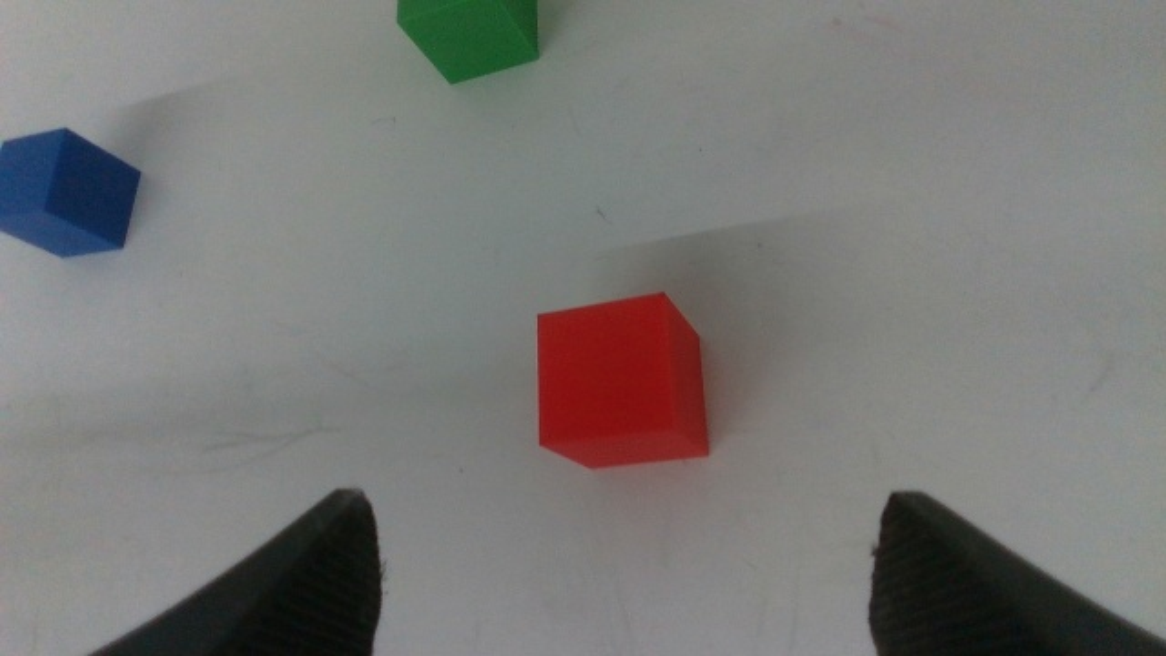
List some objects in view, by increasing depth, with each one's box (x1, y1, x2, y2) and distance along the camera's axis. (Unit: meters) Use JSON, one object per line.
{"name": "red cube", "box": [537, 293, 709, 468], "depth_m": 0.270}
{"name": "blue cube", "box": [0, 129, 140, 257], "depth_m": 0.443}

